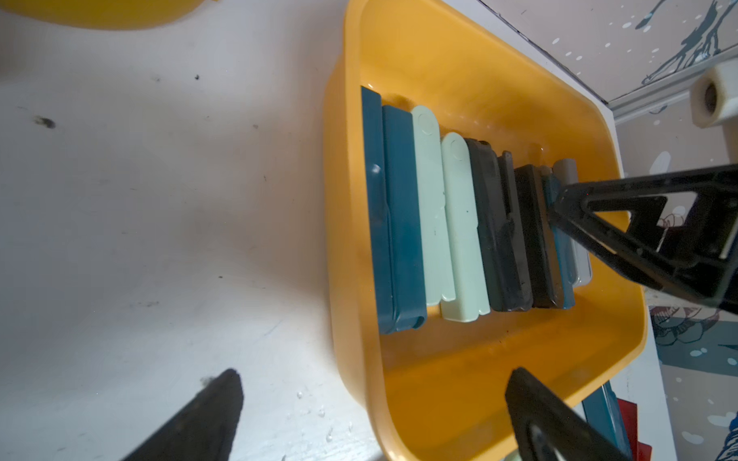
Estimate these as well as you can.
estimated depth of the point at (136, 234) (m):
0.132
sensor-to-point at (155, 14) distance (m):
0.136
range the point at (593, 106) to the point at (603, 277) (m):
0.181
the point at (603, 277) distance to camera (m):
0.309
